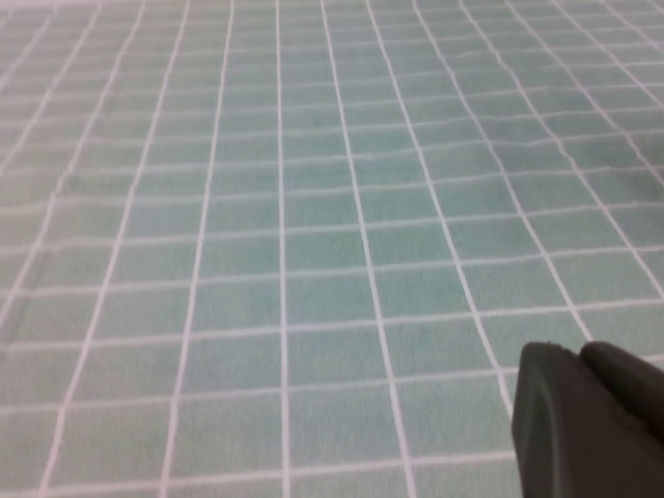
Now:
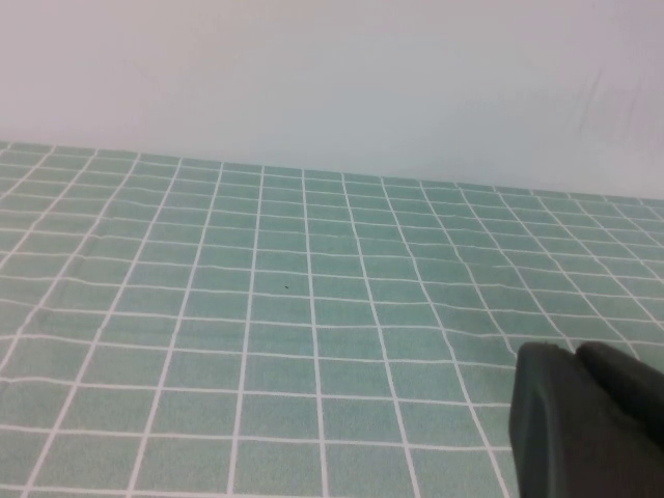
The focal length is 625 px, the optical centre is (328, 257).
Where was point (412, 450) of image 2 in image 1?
[461, 268]
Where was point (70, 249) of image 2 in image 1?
[89, 109]
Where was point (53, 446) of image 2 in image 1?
[105, 300]
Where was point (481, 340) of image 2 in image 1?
[530, 151]
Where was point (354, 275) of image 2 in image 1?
[387, 101]
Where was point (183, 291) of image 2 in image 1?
[209, 139]
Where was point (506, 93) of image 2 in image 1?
out of view
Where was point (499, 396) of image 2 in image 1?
[551, 206]
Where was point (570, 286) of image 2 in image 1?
[626, 82]
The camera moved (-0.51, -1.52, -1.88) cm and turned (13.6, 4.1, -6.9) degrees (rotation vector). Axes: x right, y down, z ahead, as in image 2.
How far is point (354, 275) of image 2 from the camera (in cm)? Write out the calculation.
In image 1: (387, 101)
Lens distortion: small
Without the rotation = (387, 101) rotated by (-13.6, -4.1, 6.9) degrees = (350, 258)
Parallax in y = 258 - 275 = -17 px
Pixels from centre = 258 - 257 = 1 px
Depth = (focal length * move down - pixels from centre * move ahead) / parallax = (625 * (-1.52) - 1 * (-1.88)) / (-17) = (-950 - (-1.88)) / (-17) = -948.12 / (-17) = 55.8 cm
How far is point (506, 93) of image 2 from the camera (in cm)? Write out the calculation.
In image 1: out of view, so can't triangulate
Depth ~ 75.0 cm
